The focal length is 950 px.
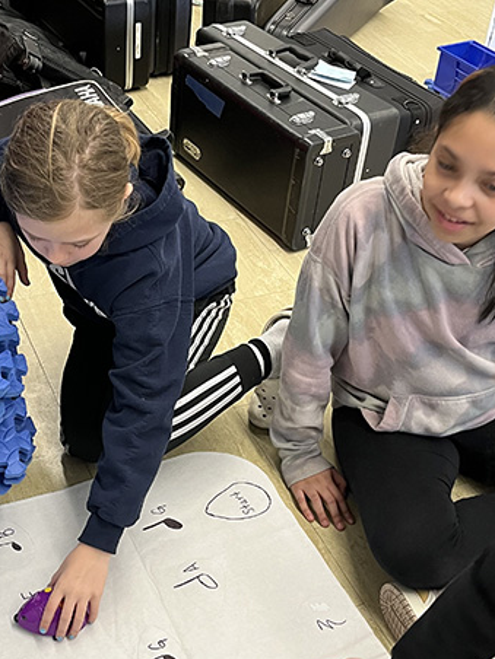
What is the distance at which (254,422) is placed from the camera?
153 centimetres

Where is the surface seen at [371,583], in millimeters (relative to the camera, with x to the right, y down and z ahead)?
(169, 349, 1314)

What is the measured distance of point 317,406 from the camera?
4.59 feet

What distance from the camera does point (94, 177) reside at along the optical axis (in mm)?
1008

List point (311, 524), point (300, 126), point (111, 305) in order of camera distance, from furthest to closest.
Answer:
point (300, 126) > point (311, 524) > point (111, 305)

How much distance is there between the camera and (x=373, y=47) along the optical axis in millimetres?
2844

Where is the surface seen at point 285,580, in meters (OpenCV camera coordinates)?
(0.05, 0.34, 1.28)

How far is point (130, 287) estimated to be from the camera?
1.14 m

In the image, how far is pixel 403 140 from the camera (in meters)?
2.03

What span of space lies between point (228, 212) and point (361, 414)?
809 millimetres

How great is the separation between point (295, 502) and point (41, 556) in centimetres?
38

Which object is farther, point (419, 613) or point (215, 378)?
point (215, 378)

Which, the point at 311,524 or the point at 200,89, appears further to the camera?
the point at 200,89

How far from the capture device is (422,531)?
1.25m

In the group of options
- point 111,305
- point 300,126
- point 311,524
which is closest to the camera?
point 111,305

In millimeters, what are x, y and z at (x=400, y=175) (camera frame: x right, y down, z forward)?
(197, -199, 1249)

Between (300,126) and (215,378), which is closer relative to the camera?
(215,378)

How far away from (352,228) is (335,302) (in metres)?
0.11

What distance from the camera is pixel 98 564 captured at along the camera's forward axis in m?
1.17

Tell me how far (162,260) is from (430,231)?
35 cm

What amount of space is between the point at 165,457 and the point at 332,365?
0.95 feet

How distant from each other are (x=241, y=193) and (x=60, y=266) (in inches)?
39.5

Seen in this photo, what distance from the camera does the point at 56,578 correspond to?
1174mm
